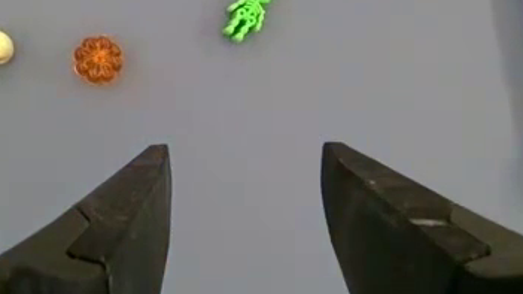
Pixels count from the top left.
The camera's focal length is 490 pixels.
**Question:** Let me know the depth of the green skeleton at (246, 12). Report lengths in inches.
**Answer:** 9.7

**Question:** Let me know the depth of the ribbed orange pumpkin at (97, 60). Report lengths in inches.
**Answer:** 9.1

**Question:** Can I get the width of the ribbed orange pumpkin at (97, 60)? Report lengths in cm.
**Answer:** 2.3

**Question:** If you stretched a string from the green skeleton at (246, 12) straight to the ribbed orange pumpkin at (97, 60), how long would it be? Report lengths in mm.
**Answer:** 78

